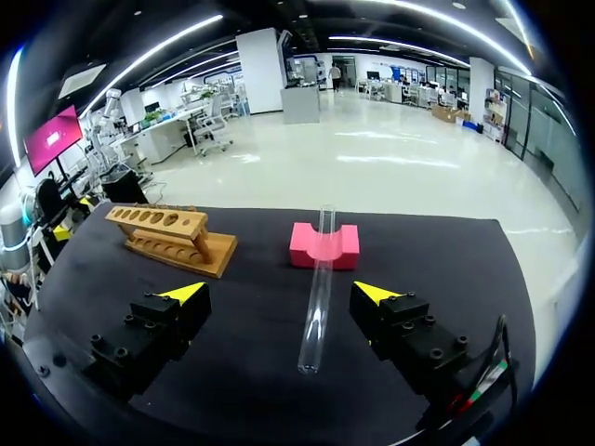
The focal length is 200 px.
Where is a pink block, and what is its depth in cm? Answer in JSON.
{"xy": [309, 248], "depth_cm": 22.1}
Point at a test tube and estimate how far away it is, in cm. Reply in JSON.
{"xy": [317, 316], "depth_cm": 18.4}
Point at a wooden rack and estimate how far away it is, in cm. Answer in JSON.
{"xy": [170, 234], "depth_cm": 19.6}
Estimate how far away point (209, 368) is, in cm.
14.7
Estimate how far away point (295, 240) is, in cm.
22.7
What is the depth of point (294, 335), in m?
0.174
